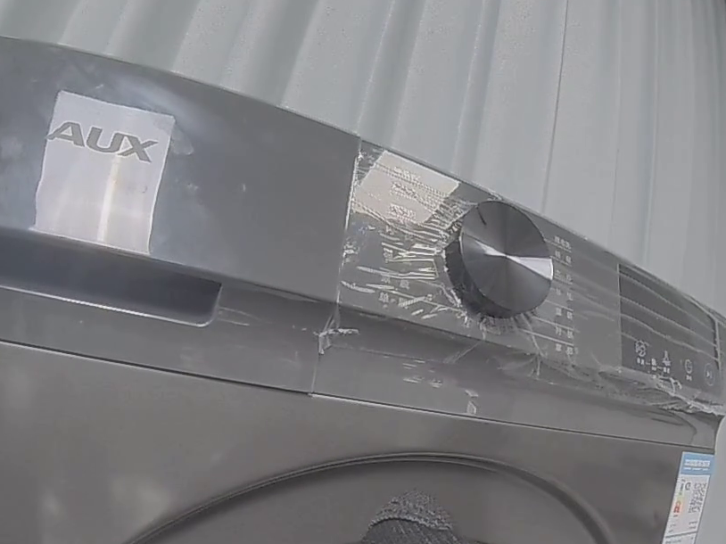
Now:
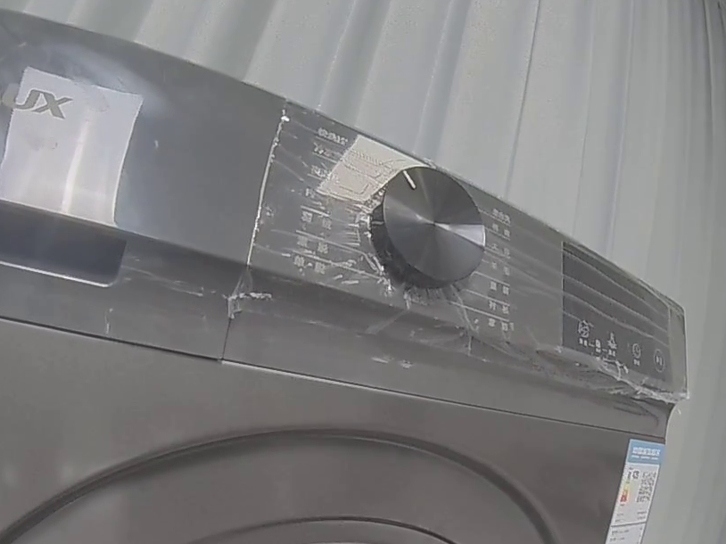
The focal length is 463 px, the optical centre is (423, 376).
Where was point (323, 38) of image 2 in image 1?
[358, 57]
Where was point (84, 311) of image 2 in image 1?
[179, 350]
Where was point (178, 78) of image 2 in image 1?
[256, 119]
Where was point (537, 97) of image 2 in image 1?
[568, 107]
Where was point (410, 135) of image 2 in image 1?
[448, 152]
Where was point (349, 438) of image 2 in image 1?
[427, 462]
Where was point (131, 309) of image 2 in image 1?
[226, 348]
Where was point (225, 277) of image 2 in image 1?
[313, 315]
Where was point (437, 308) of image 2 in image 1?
[509, 336]
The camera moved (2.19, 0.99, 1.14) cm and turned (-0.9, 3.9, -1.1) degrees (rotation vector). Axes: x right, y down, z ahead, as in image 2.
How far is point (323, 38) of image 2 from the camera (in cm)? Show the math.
Same point in image 1: (358, 57)
Lens distortion: too large to triangulate
Depth ≈ 69.1 cm
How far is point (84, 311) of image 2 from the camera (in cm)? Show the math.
Same point in image 1: (179, 350)
Lens distortion: too large to triangulate
Depth ≈ 15.1 cm
